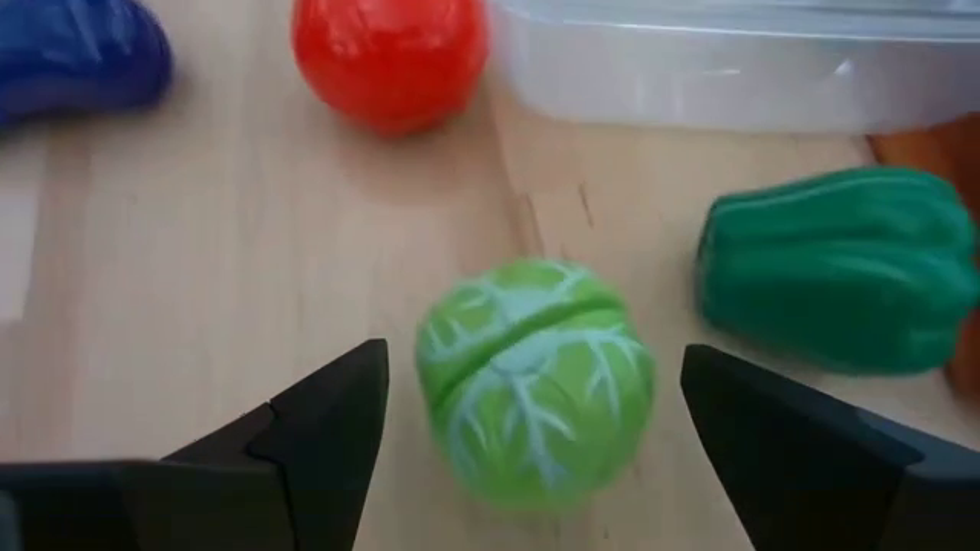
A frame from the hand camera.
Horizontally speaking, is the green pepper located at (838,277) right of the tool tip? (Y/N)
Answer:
Y
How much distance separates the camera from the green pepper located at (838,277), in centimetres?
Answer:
About 10.5 cm.
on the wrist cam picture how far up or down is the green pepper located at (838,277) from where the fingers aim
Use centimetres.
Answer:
About 1.9 cm up.
